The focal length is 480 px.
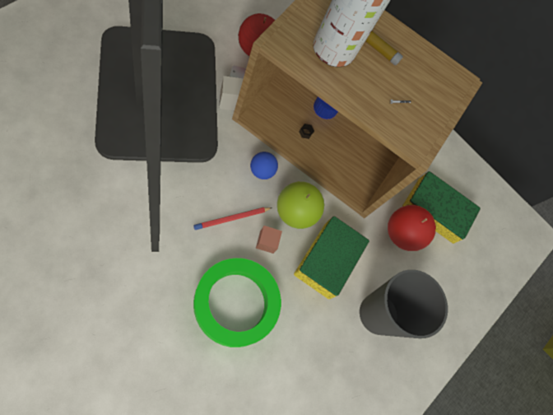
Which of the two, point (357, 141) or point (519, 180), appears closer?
point (357, 141)

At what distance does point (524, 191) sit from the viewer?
3.517 feet

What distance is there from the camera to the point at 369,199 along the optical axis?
0.711 m

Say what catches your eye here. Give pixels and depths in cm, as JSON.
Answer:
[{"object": "monitor", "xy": [178, 103], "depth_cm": 69.0}, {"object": "sponge", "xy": [444, 207], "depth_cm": 71.1}, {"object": "ball", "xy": [264, 165], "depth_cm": 65.8}]

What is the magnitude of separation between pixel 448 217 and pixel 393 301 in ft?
0.493

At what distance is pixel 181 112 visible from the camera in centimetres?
68.6

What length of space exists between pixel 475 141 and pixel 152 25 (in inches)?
40.22

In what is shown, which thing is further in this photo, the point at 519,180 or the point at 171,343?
the point at 519,180

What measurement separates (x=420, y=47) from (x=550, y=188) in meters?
0.589

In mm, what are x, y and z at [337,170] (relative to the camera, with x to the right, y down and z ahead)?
(91, -55, 715)

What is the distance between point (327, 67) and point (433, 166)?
0.295 meters

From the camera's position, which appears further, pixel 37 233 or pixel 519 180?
pixel 519 180

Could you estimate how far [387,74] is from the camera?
0.581 meters

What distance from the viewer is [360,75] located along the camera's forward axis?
1.875 feet

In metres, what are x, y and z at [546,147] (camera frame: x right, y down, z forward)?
(0.533, -0.118, 0.966)

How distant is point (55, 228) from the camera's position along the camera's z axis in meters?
0.601

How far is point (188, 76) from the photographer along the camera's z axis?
709 millimetres

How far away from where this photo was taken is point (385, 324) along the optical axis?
57.8 centimetres
